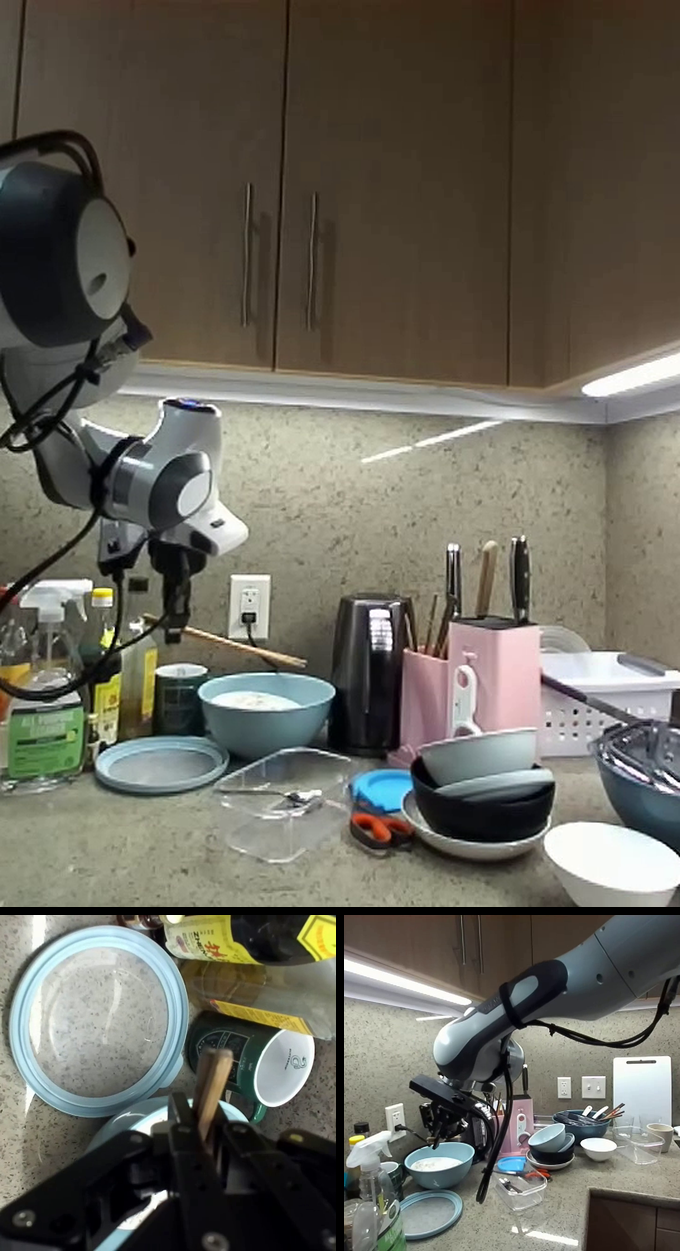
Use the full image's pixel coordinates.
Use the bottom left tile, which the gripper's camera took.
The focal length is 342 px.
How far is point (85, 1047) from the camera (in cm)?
34.5
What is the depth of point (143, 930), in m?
0.325
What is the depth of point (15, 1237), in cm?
7.9
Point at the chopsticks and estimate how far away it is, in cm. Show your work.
Position in the image: (212, 1083)
Opposite edges: (195, 1089), (221, 1097)
Size in pixels = sqrt((221 - 195)^2 + (1097 - 1089)^2) = 27 px
True size ≈ 1.1 cm
Distance from the camera = focal length * true size / size in pixels = 342 * 1.1 / 27 = 13.9 cm
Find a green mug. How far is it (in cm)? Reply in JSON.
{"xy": [244, 1069], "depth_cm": 33.3}
